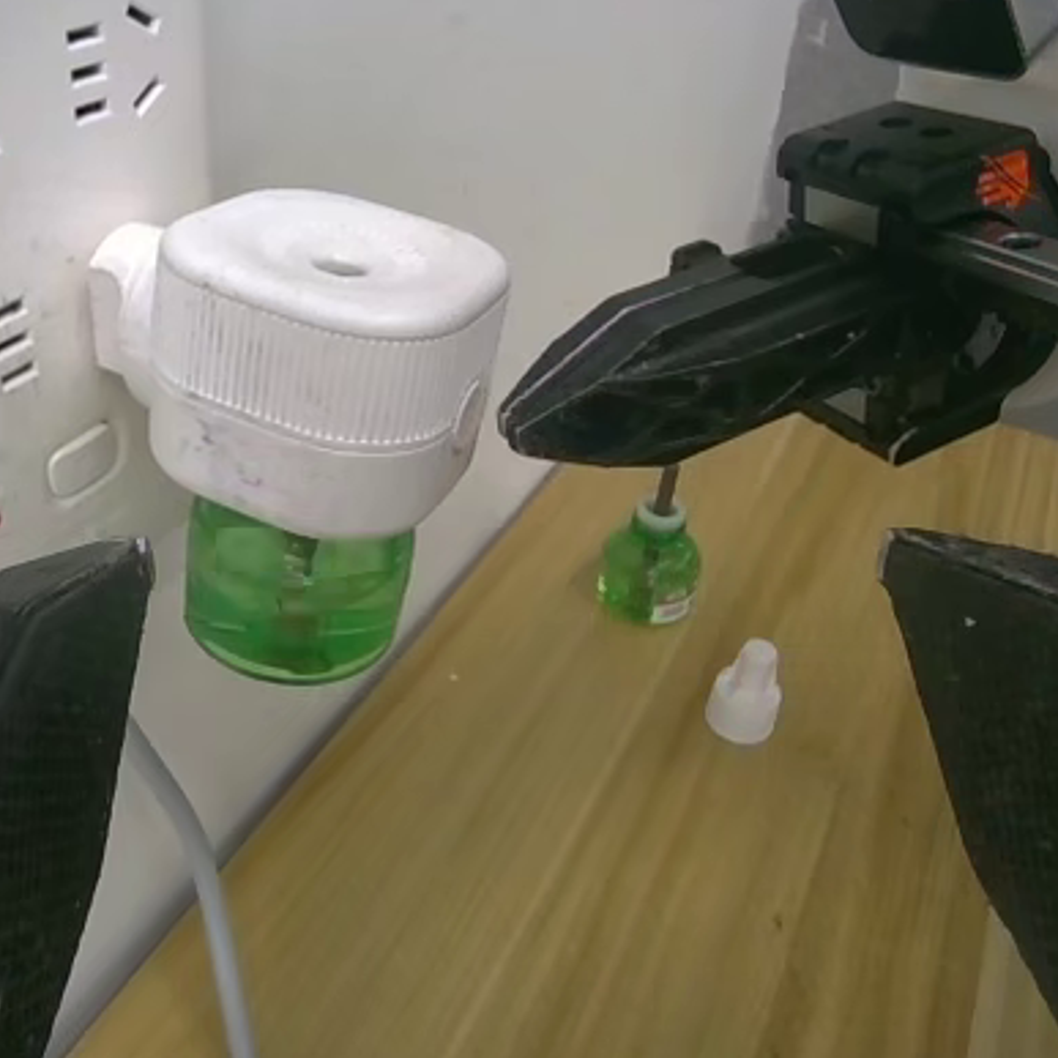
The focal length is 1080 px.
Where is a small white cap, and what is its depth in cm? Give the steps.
Position in the image: (744, 690)
Opposite edges: (743, 646), (743, 744)
Size in pixels = 744 - 646 = 98 px
Real size: about 4.0 cm
Depth = focal length * real size / size in pixels = 1080 * 4.0 / 98 = 44.1 cm
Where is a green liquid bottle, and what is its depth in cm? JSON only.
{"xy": [291, 605], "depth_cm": 18.7}
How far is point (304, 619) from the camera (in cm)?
18.9
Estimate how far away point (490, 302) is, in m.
0.164
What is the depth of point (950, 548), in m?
0.097
